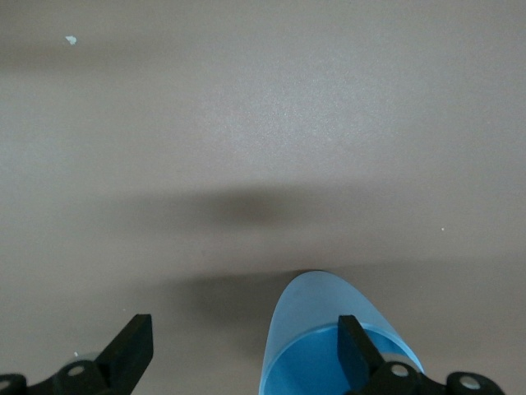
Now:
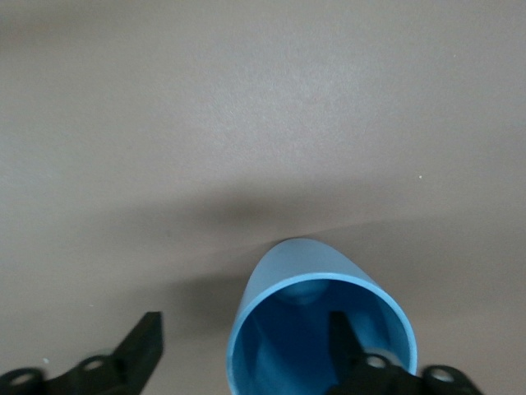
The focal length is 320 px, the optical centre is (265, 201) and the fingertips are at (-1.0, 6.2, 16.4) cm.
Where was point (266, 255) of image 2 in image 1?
[286, 290]
